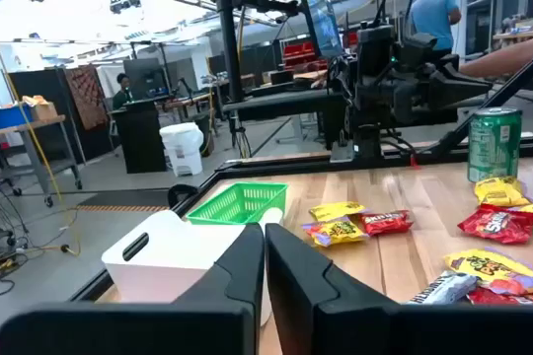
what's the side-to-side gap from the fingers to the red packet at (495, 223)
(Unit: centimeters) 31.9 cm to the right
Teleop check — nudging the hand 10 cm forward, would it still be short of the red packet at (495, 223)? yes
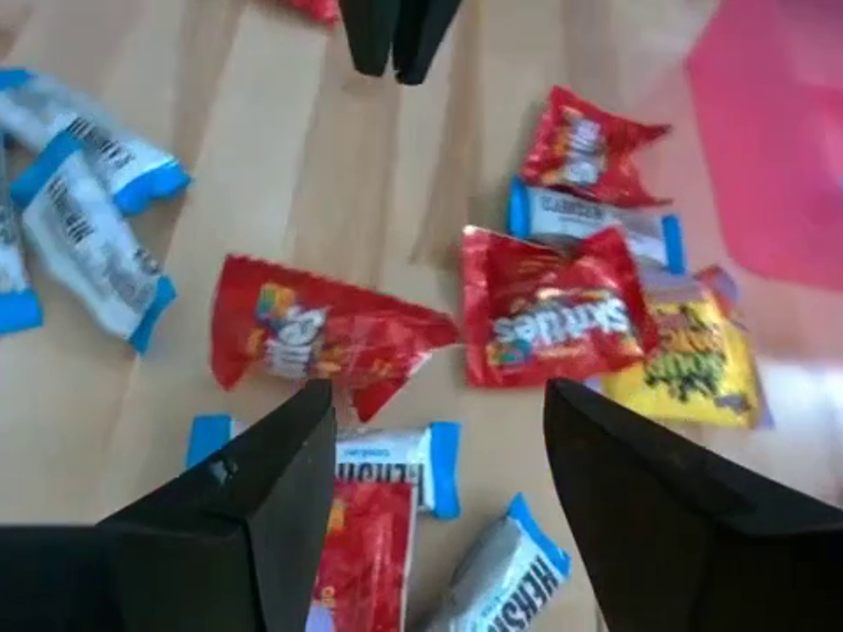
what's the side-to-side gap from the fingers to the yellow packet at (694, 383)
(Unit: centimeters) 11.1 cm to the right
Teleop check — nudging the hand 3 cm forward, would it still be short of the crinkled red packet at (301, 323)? yes
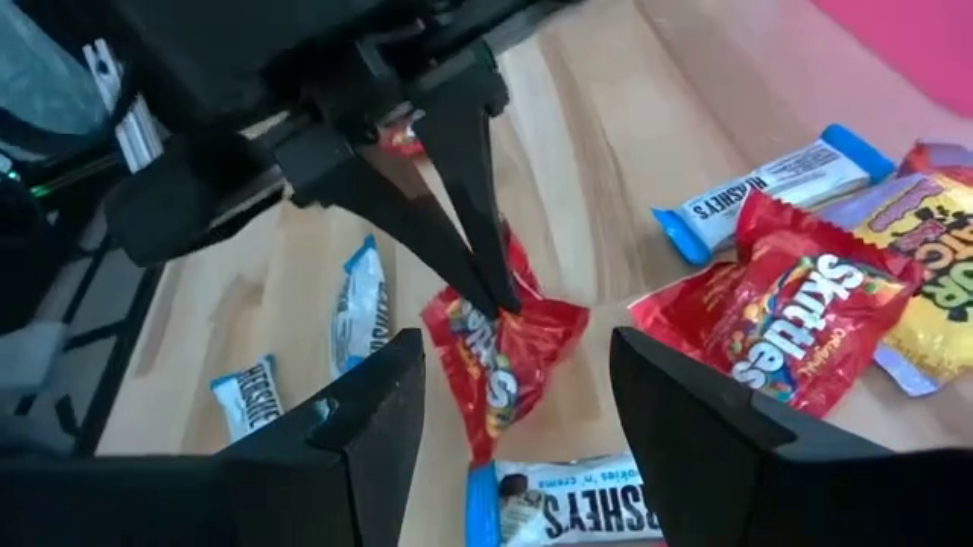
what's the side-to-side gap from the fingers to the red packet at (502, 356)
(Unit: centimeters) 0.4 cm to the left
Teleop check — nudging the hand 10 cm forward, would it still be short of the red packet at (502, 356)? no
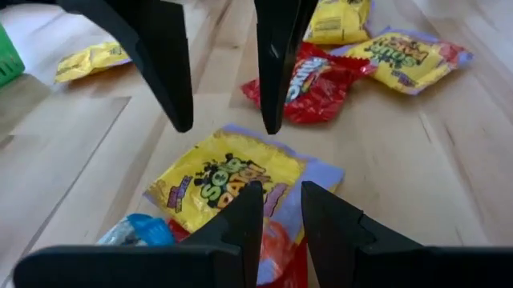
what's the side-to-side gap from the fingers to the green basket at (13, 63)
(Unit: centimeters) 25.8 cm to the left
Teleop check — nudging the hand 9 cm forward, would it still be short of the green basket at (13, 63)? yes
